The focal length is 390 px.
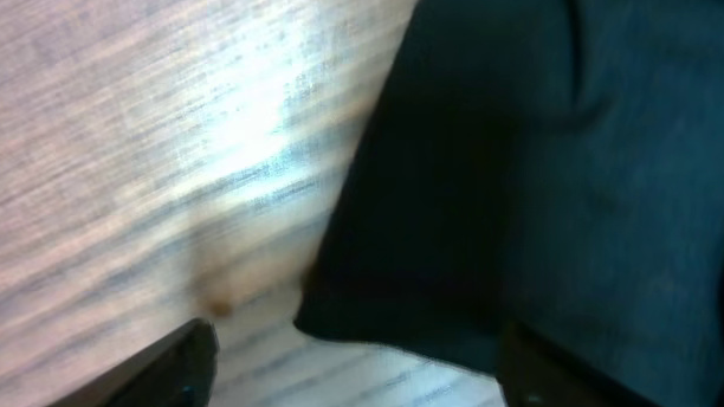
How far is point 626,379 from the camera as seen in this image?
0.11m

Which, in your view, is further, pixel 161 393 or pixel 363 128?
pixel 363 128

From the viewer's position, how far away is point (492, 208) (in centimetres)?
10.2

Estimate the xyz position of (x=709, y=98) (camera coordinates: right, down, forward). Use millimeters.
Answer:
(88, -26, 97)

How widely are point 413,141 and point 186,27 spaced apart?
0.203 feet

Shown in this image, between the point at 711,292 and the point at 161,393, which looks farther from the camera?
the point at 711,292

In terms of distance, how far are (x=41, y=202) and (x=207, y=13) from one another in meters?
0.07

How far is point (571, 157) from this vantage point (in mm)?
100

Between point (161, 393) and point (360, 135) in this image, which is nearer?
point (161, 393)

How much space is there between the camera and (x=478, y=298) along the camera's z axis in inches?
4.19

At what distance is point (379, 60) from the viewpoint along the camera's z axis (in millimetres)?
94

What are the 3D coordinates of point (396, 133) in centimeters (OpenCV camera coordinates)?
(0.9, -1.8, 9.7)

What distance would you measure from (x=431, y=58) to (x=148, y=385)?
90 mm

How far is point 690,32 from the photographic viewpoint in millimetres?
94

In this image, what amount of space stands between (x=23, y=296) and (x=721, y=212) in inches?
7.49

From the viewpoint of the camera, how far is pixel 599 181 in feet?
0.33

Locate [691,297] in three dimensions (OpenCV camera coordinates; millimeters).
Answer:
(93, 26, 109)

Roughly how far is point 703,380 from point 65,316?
0.18 meters

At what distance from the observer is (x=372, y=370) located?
0.11m

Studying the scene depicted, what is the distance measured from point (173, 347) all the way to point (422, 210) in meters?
0.07

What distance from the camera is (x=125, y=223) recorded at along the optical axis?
0.10 metres
